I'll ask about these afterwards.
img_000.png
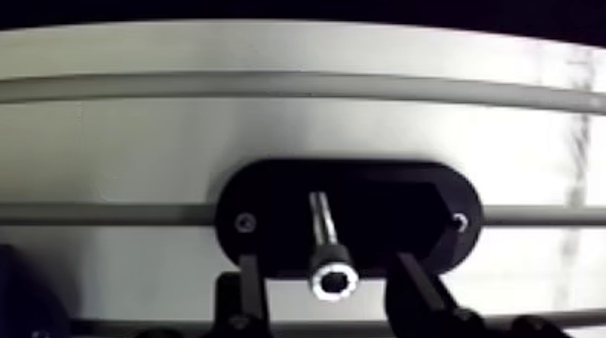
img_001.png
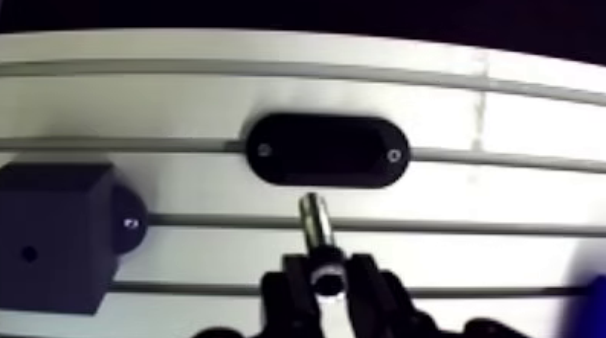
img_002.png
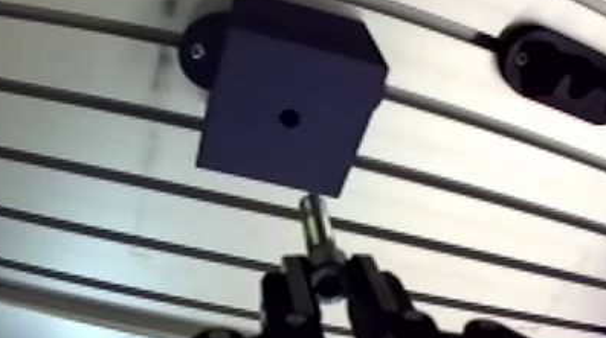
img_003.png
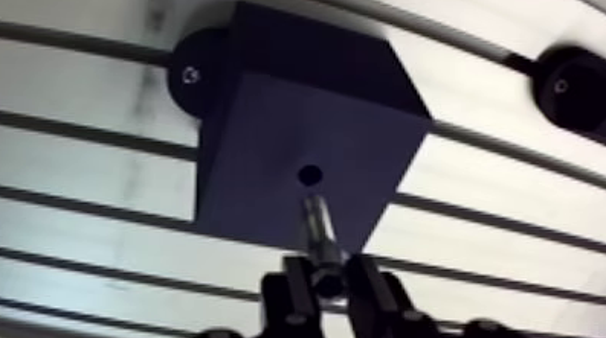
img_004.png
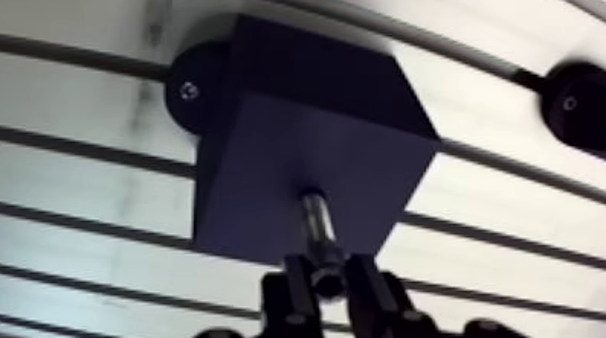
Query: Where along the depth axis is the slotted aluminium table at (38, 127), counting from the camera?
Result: 26.1 centimetres.
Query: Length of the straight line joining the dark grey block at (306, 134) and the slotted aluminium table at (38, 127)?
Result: 14.1 centimetres.
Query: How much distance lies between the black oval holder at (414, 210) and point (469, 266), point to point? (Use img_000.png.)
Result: 4.3 centimetres.
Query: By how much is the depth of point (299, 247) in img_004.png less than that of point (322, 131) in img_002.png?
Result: 4.8 centimetres.
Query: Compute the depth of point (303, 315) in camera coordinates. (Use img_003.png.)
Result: 13.7 centimetres.
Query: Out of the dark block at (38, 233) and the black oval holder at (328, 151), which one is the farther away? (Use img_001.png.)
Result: The black oval holder.
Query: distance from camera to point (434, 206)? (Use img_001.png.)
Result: 39.2 centimetres.
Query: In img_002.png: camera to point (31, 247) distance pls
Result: 39.1 centimetres.
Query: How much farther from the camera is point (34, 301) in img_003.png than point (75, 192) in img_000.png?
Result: 13.7 centimetres.
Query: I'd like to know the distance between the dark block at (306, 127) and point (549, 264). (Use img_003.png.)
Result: 26.0 centimetres.
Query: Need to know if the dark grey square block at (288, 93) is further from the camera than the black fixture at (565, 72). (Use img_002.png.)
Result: No.
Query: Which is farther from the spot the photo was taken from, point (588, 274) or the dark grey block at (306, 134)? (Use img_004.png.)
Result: Point (588, 274).
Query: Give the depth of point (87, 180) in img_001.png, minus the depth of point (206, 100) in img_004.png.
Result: 6.7 centimetres.
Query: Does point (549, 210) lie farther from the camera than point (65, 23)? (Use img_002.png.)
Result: Yes.
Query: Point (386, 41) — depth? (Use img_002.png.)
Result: 33.0 centimetres.
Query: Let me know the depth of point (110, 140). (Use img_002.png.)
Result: 35.1 centimetres.
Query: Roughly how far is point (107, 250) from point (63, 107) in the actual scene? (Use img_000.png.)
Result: 5.9 centimetres.
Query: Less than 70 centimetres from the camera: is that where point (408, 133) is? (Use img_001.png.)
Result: Yes.
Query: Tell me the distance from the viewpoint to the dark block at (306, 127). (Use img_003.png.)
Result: 21.2 centimetres.
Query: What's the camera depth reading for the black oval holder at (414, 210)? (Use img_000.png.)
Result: 21.8 centimetres.
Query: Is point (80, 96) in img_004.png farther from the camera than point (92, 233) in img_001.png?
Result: No.
